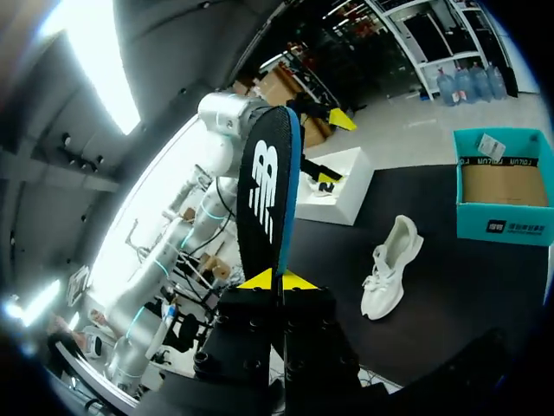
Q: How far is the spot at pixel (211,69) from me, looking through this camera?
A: 363.9 centimetres
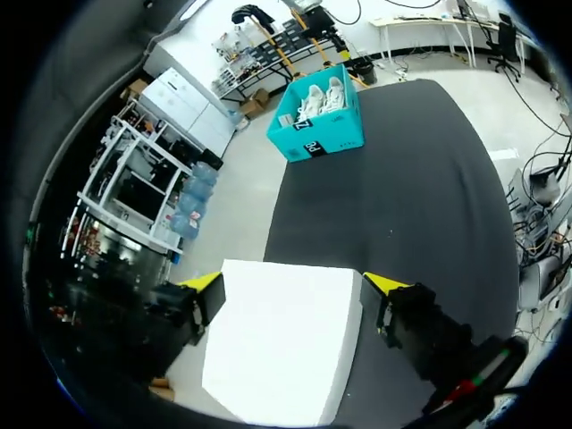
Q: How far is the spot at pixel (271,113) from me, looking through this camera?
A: 285.2 centimetres
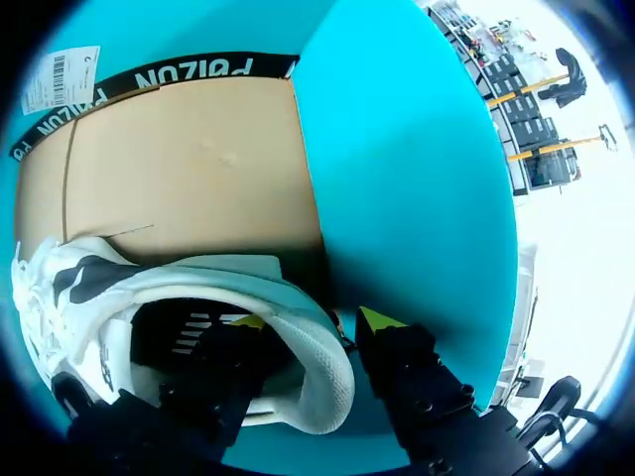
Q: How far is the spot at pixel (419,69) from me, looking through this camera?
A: 6.4 centimetres
